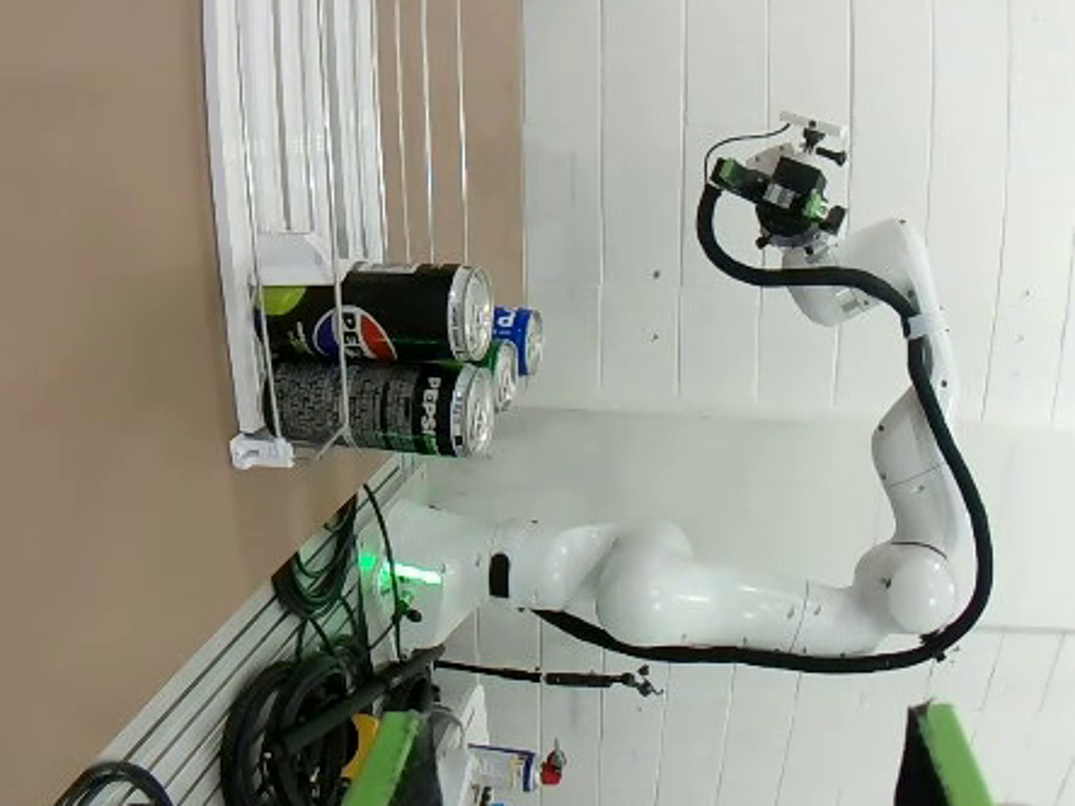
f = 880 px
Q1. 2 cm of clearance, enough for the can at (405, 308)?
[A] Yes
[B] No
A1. B

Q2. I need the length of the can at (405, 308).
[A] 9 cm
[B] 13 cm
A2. B

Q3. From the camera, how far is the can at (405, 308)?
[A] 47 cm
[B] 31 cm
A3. A

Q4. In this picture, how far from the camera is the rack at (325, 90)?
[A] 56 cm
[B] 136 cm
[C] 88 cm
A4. A

